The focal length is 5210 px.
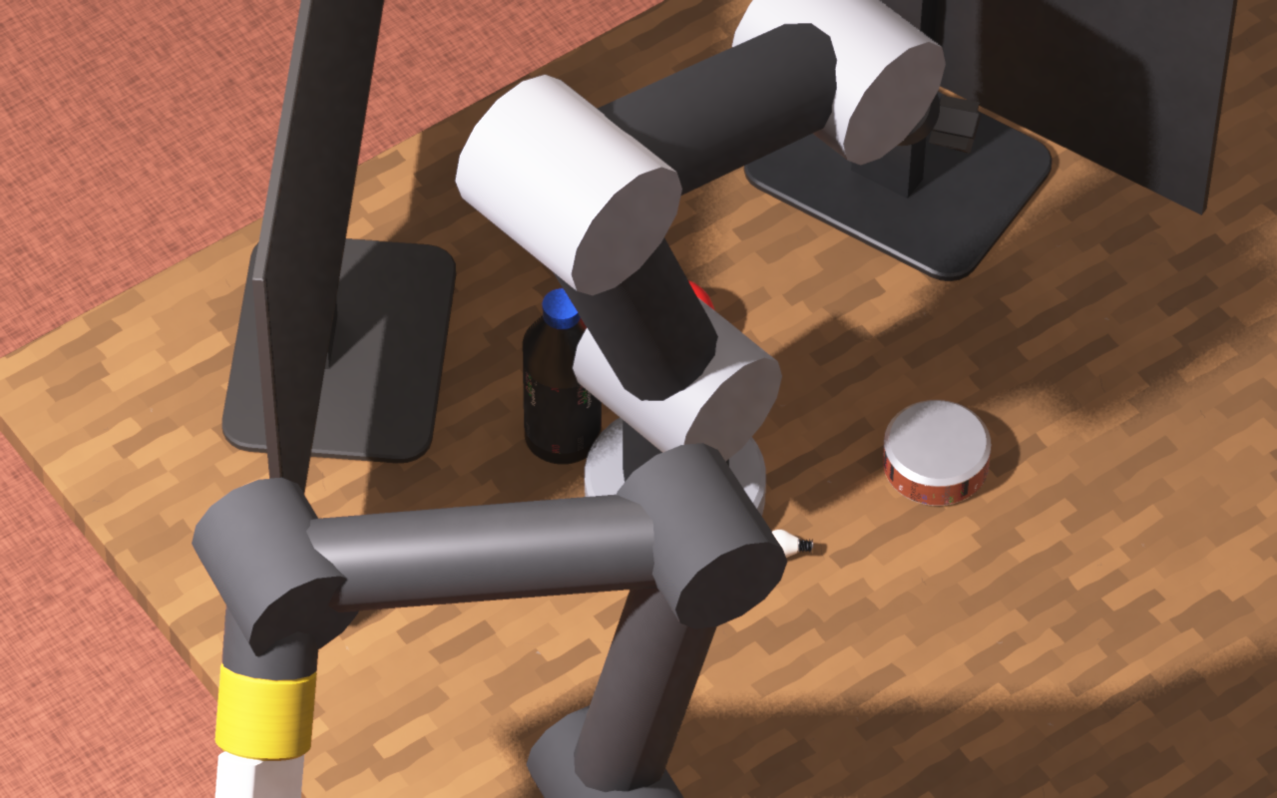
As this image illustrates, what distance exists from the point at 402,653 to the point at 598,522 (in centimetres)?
53.3

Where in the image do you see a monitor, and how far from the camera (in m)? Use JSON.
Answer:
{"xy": [1047, 83], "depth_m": 4.147}

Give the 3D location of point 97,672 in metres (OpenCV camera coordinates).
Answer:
(-0.508, 0.257, 4.886)

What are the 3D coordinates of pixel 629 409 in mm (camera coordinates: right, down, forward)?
(-7, 8, 3987)

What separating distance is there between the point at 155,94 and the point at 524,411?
1.271 m

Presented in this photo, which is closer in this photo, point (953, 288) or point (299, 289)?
point (299, 289)

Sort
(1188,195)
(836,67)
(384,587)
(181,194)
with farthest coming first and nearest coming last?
(181,194) → (1188,195) → (836,67) → (384,587)

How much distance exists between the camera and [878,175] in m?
4.319

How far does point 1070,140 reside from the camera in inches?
164.62

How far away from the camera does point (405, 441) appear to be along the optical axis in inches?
164.02

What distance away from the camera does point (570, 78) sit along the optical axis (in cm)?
440.8

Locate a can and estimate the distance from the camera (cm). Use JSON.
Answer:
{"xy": [936, 452], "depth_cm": 413.2}

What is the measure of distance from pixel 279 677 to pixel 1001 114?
0.919 m

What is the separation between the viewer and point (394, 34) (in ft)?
17.592

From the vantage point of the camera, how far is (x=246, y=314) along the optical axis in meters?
4.242

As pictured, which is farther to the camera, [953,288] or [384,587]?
[953,288]

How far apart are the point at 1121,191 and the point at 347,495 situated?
2.324ft

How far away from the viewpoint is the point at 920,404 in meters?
4.160

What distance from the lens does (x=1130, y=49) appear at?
4.057 meters
